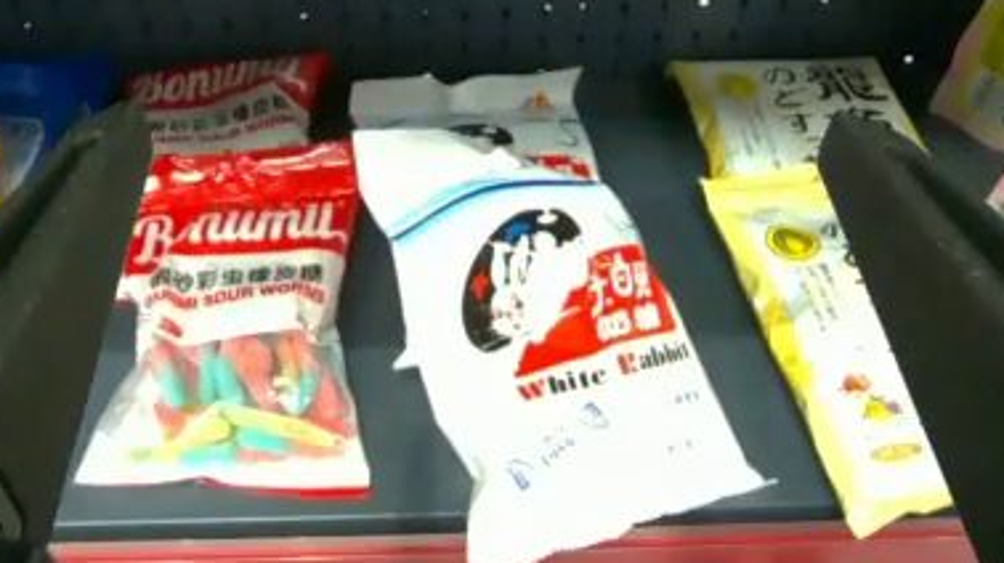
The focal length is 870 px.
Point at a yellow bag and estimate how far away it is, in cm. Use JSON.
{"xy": [774, 211], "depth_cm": 41.3}
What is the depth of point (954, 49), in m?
0.490
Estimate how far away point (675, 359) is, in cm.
34.4
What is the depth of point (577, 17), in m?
0.466
